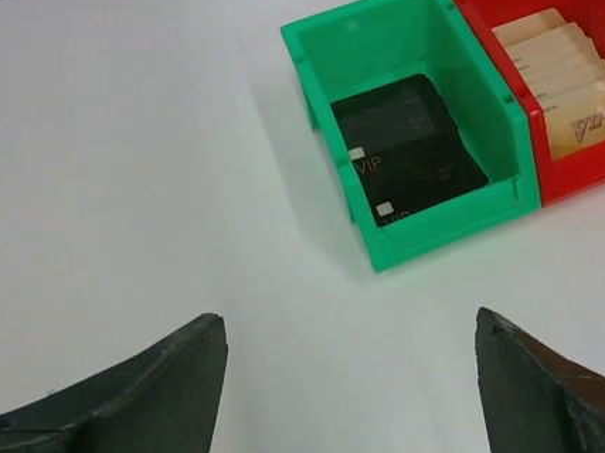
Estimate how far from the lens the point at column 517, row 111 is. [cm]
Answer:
33.2 cm
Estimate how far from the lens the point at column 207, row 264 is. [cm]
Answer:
41.6 cm
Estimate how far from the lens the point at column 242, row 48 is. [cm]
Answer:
50.5 cm
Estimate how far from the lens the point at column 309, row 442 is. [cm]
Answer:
34.6 cm
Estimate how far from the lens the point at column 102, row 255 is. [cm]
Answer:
43.5 cm
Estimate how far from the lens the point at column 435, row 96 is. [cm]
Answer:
43.2 cm
